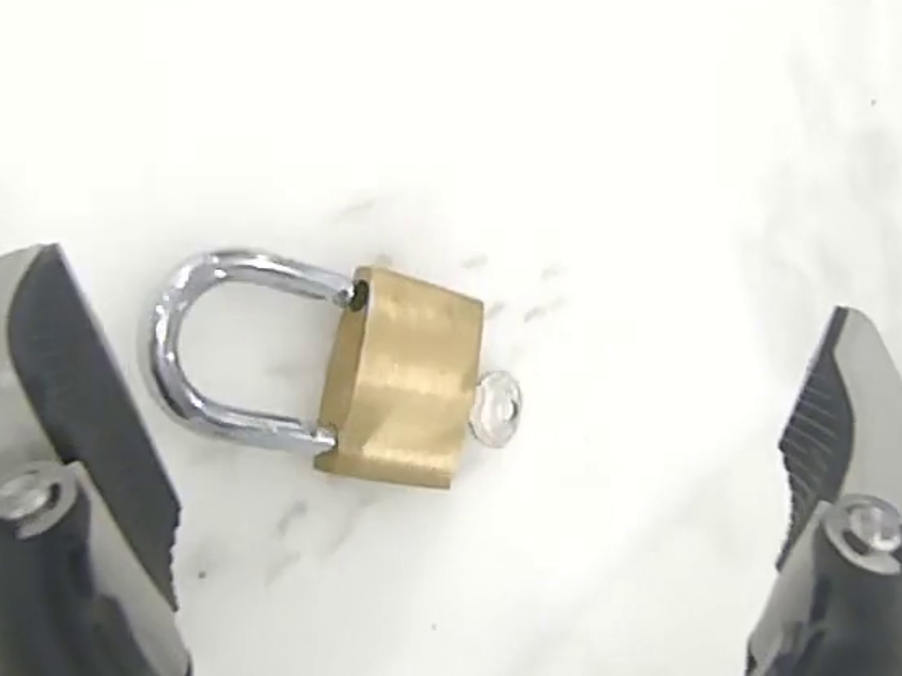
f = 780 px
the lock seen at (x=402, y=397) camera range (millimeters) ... 166
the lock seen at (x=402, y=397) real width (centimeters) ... 4
